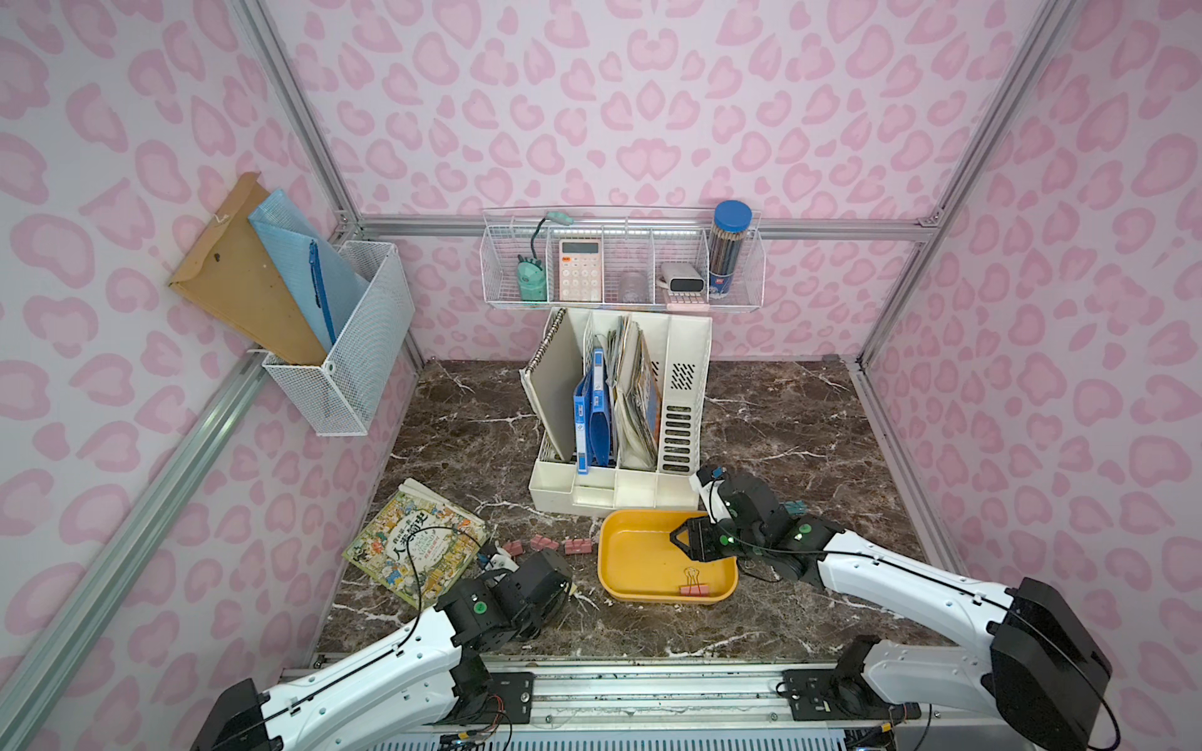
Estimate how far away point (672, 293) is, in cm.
92.8
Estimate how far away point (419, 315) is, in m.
1.158
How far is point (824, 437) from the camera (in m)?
1.076
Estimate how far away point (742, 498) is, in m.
0.640
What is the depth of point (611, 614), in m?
0.834
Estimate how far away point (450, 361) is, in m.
1.240
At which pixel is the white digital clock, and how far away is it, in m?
(680, 280), 0.886 m
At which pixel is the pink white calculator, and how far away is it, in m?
(580, 268), 0.968 m
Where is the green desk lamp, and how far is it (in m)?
(531, 276), 0.924 m
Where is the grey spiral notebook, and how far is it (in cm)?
(550, 373), 83.0 cm
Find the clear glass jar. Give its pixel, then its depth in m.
(632, 286), 0.972 m
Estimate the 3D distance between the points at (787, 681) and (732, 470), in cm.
40.4
